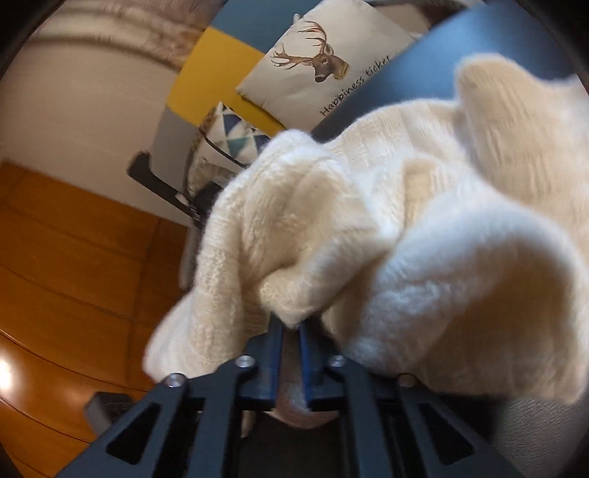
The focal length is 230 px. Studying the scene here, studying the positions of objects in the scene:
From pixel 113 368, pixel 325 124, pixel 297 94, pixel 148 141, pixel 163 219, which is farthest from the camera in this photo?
pixel 163 219

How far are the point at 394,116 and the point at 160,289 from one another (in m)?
1.432

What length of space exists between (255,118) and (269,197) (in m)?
0.737

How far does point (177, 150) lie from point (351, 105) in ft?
2.927

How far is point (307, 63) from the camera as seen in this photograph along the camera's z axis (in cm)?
44.4

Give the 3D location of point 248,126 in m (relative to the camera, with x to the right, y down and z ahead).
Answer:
(-0.139, -0.437, 0.659)

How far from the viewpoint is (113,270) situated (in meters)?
1.061

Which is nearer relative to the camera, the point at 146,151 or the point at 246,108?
the point at 246,108

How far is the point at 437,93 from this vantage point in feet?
0.364

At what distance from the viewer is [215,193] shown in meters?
0.754

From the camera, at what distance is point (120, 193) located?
1.212 metres

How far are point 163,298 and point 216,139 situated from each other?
0.992 meters

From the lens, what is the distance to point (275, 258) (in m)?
0.113

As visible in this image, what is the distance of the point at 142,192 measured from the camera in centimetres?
124.6

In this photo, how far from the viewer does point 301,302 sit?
101mm

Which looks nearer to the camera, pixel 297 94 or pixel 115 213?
pixel 297 94

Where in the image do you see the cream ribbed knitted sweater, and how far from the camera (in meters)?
[368, 228], 0.088 meters

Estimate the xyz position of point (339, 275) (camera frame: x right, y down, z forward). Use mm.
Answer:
(21, 8, 93)
